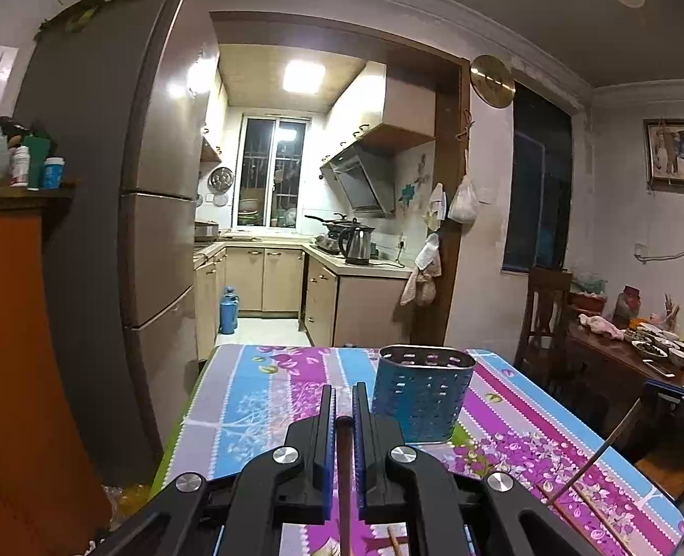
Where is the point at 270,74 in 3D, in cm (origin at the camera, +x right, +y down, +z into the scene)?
(-62.0, -181.9, 233.7)

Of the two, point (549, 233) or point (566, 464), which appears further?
point (549, 233)

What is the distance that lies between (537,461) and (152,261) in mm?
1017

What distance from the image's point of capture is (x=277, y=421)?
47.3 centimetres

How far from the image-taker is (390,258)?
2463 mm

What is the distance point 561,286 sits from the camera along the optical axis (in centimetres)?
185.6

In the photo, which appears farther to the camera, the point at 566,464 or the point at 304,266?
the point at 304,266

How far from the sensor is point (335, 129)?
2.79 metres

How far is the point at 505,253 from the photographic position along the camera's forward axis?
1822 mm

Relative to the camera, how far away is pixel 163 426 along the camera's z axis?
0.81 metres

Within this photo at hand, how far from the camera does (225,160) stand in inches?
127.07

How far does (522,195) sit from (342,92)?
194.6 cm

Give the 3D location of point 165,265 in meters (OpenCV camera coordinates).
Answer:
(-0.553, -0.049, 0.884)

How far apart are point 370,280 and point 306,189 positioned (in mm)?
2151

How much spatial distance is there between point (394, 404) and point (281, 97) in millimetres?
3320

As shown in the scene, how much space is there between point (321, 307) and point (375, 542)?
77.48 inches

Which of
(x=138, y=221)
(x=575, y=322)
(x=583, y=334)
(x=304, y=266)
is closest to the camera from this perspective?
(x=138, y=221)

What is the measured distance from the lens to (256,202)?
353.6 centimetres

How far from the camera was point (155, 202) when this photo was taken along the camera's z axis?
76.7 cm

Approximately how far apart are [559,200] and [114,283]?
2695 millimetres

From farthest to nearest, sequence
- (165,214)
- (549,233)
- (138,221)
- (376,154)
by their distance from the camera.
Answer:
(376,154), (549,233), (165,214), (138,221)

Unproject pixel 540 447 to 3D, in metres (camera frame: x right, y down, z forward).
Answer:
(0.356, 0.291, 0.420)

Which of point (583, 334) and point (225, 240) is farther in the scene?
point (225, 240)
